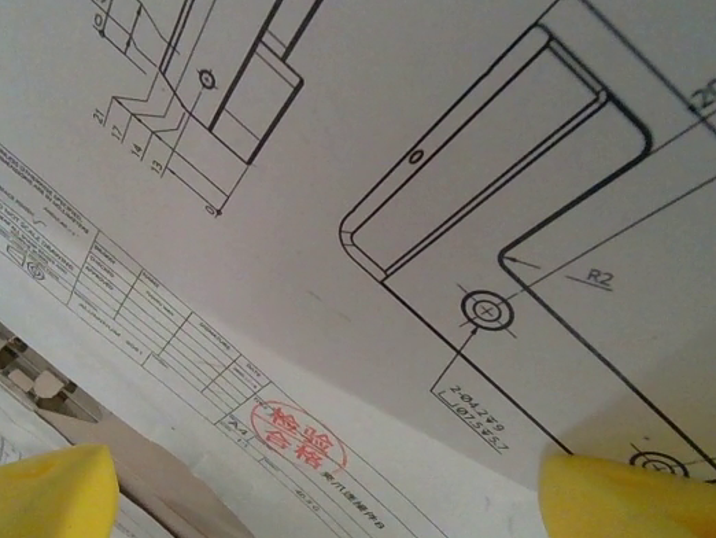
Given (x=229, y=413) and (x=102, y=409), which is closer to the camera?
(x=229, y=413)

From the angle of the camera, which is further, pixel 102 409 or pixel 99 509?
pixel 102 409

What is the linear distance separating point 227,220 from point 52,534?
0.052 m

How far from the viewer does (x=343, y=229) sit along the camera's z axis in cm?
7.9

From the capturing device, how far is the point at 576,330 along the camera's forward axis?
0.072 meters

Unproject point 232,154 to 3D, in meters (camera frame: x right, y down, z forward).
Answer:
(-0.019, -0.017, 0.079)

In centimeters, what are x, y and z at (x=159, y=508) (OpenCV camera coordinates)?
(-7.2, 8.7, 19.2)

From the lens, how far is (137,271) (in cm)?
10.8

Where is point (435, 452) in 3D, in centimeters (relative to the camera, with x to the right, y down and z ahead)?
(1.4, 3.4, 10.0)

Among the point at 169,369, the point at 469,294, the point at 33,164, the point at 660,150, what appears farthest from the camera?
the point at 169,369

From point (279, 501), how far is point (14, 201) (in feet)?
0.323

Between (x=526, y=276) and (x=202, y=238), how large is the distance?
0.055 metres

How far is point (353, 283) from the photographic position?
0.277 feet

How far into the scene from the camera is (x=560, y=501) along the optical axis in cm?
9.0

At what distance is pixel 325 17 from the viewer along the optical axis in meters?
0.062

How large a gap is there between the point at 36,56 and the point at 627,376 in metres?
0.102

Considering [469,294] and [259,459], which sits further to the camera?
[259,459]

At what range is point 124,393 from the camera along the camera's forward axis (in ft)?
0.472

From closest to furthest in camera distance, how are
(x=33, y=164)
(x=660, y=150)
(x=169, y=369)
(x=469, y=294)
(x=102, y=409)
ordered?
1. (x=660, y=150)
2. (x=469, y=294)
3. (x=33, y=164)
4. (x=169, y=369)
5. (x=102, y=409)

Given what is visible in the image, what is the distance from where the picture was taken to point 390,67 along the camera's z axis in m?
0.062

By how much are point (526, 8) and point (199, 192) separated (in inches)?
2.22

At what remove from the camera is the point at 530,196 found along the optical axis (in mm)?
64

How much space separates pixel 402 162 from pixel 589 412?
1.78 inches
